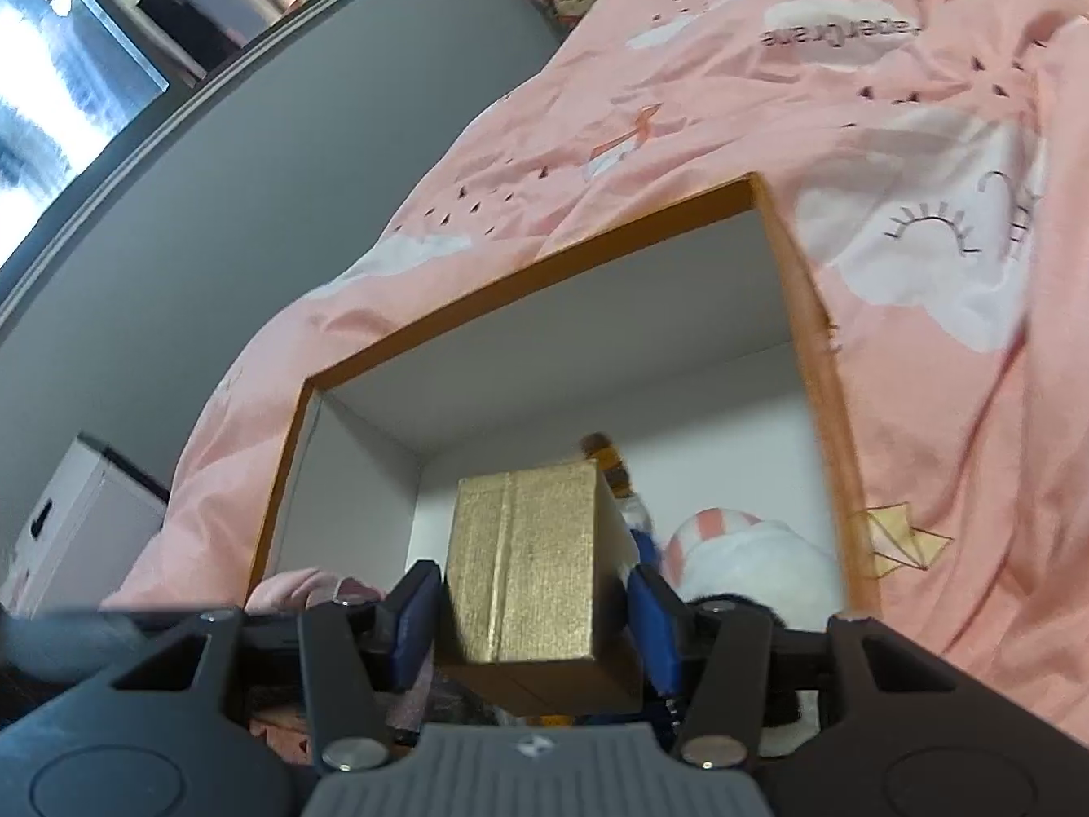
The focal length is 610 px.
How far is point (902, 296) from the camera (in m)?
0.28
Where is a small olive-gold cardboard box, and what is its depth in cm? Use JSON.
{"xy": [540, 551], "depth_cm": 12.7}
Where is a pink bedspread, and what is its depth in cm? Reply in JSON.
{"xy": [965, 106], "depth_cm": 27.0}
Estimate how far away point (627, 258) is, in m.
0.28
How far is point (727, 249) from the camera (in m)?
0.26
